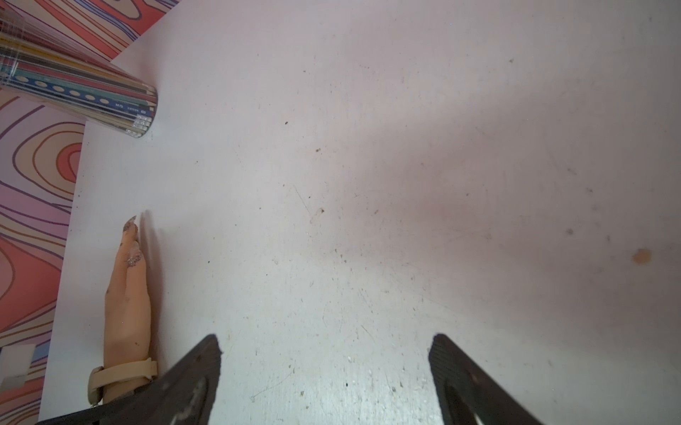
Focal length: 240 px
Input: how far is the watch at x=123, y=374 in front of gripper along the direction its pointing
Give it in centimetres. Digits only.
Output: 8.8
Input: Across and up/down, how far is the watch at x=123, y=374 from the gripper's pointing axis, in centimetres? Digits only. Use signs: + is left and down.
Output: (+21.9, +16.5)
